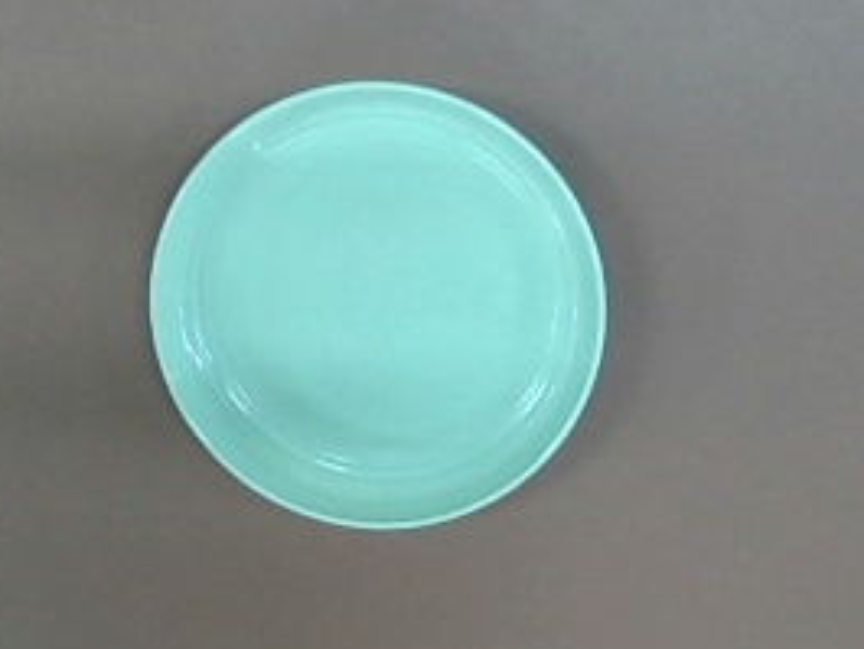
- What's the actual width across the green plate located at (376, 256) (centimetres)? Tell me briefly.
- About 19.9 cm.
- Compute the depth of the green plate located at (376, 256) in camera coordinates. I need it in centimetres. Answer in a sentence.
- It's 56.4 cm away.
